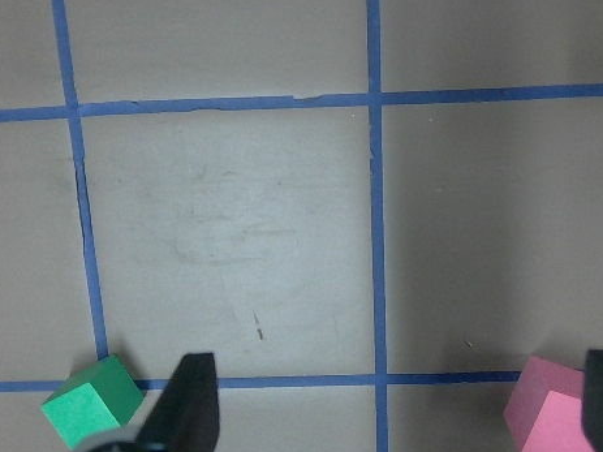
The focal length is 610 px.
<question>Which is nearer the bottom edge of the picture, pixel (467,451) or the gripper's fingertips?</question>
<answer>Pixel (467,451) is nearer the bottom of the picture than the gripper's fingertips.</answer>
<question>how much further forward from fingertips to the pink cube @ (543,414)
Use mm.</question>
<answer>The pink cube @ (543,414) is 276 millimetres ahead.</answer>
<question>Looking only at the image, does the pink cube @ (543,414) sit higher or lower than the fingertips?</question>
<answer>The pink cube @ (543,414) is lower in the image.</answer>
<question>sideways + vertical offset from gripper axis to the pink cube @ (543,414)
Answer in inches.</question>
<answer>Move 4.9 inches right and 6.8 inches down.</answer>
